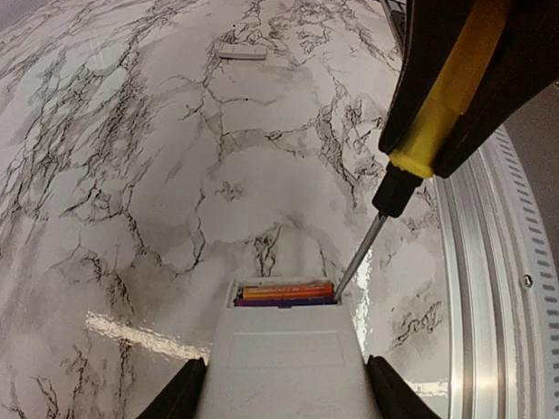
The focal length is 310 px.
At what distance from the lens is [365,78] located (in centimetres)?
29.4

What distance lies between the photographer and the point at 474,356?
14.4 cm

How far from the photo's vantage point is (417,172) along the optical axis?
94 millimetres

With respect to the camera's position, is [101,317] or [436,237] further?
[436,237]

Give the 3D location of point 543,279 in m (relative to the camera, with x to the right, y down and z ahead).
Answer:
(0.211, 0.055, 0.178)

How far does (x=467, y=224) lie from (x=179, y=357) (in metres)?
0.21

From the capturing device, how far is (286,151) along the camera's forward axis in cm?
21.6

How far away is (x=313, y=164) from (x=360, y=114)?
0.266 ft

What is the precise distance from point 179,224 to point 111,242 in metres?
0.04

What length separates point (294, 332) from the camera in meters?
0.10

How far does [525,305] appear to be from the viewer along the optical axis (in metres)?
0.16

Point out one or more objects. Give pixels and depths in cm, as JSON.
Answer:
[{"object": "batteries", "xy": [284, 291], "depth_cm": 13.6}, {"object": "small white cover", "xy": [242, 52], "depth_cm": 28.3}, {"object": "yellow screwdriver", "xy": [448, 96], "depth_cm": 8.1}, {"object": "marble table", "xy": [123, 173], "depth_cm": 19.1}]

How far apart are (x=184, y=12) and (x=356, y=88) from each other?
27.6 centimetres

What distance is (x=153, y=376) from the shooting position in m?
0.12

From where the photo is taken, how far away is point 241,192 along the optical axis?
192 millimetres

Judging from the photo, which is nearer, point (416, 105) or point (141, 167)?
point (416, 105)

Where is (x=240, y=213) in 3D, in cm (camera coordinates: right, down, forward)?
(-2.3, 0.2, 18.4)

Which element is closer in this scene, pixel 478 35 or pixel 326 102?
pixel 478 35
